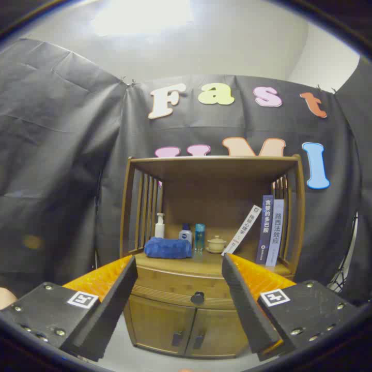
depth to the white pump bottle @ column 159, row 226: 0.732 metres
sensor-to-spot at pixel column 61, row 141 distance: 0.636 metres
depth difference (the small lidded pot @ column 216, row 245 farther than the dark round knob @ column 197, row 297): 0.276 metres
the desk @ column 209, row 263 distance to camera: 0.515 metres
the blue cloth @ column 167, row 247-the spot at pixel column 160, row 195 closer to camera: The blue cloth @ column 167, row 247
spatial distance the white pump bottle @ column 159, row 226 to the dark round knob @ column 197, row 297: 0.419 metres
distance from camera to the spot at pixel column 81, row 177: 0.745 metres
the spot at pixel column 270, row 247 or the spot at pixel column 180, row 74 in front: The spot at pixel column 270, row 247
